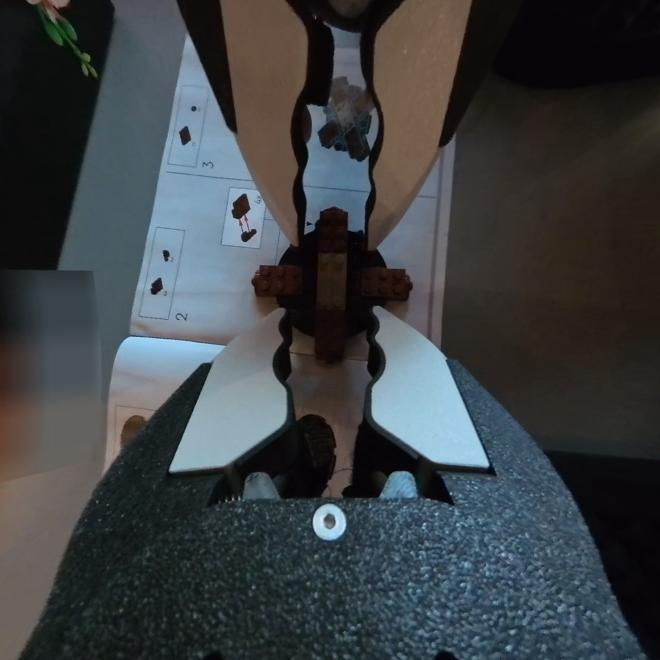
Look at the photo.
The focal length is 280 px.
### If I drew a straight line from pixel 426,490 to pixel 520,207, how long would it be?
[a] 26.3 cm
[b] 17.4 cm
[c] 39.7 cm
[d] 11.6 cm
b

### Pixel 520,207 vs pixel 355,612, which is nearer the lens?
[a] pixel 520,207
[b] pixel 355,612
b

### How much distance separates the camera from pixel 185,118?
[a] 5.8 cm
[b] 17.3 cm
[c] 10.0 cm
b

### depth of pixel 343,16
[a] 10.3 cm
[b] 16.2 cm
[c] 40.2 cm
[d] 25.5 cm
a

